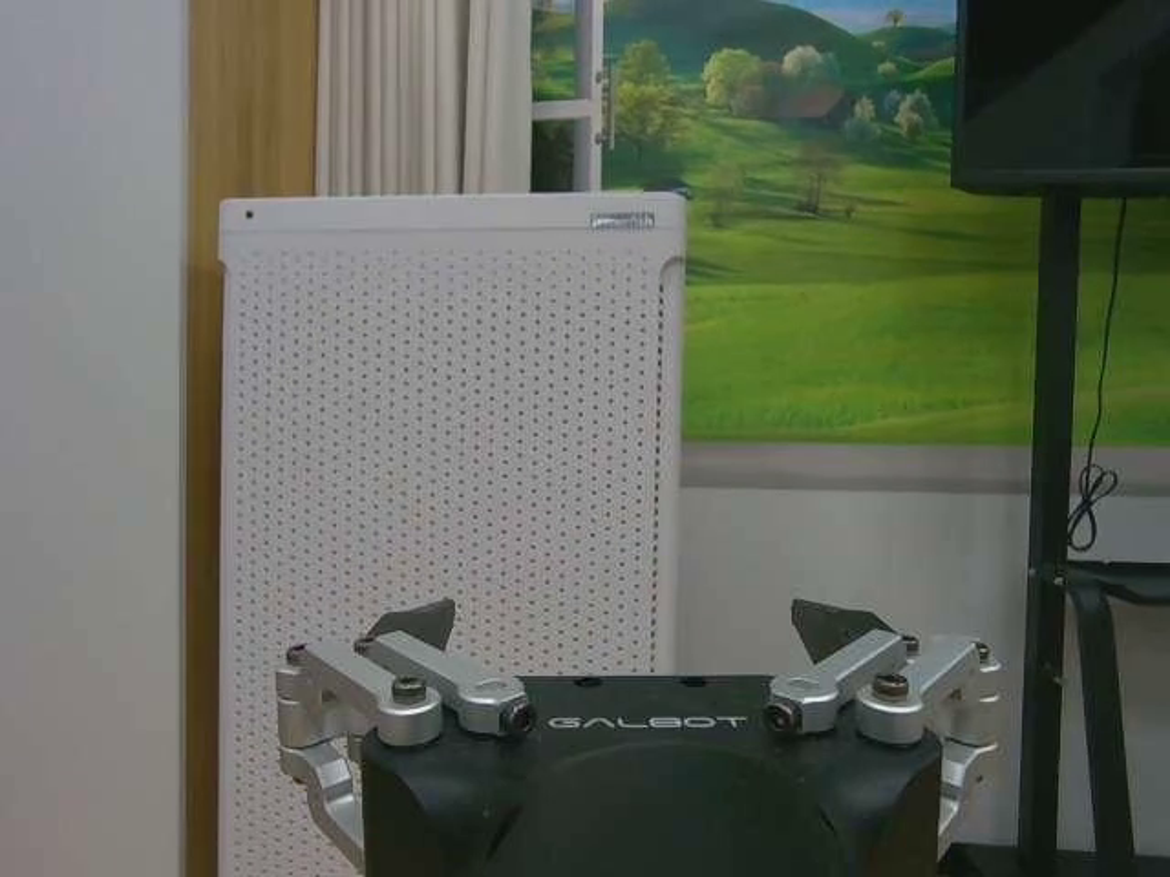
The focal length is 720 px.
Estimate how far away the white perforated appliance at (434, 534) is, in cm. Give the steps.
True size ≈ 53.1 cm
Endpoints: (222, 534), (674, 536)
Apparent size = √((674 − 222)² + (536 − 534)²) = 452 px
Depth = focal length × true size ÷ apparent size = 720 × 53.1 ÷ 452 = 84.6 cm
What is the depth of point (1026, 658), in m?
1.143
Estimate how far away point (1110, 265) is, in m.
1.213
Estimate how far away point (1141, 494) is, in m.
1.223
